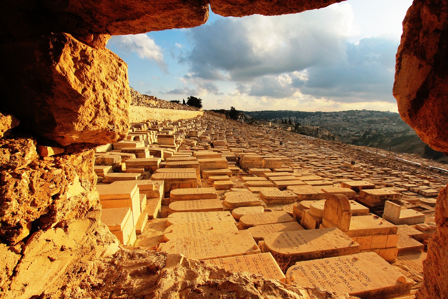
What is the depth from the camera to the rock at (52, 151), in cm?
173.8
